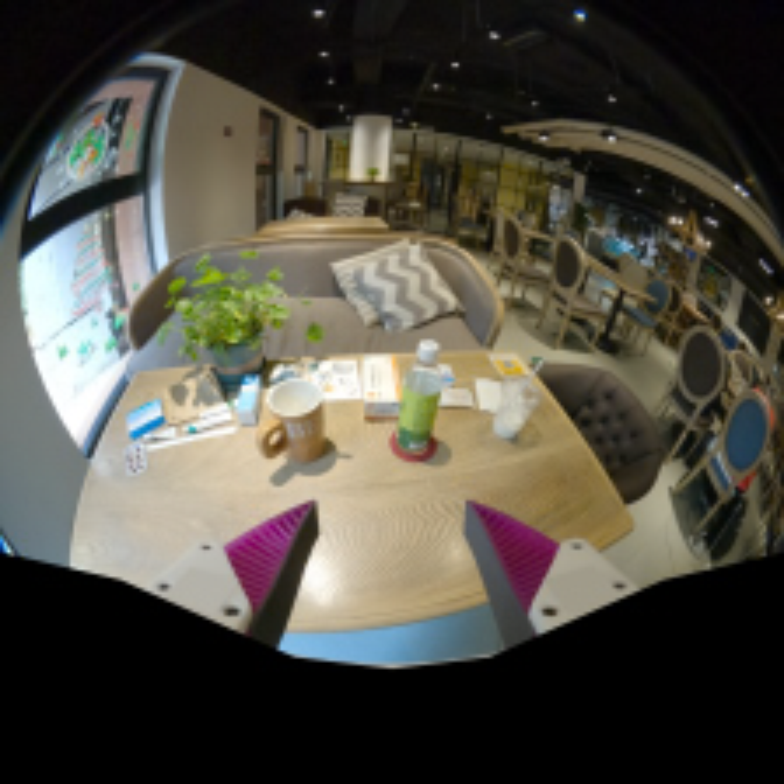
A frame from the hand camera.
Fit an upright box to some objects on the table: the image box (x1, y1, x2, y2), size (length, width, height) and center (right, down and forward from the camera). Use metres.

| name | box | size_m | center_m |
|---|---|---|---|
| brown mug | [256, 378, 326, 462] | [0.121, 0.097, 0.127] | [-0.162, 0.067, 0.498] |

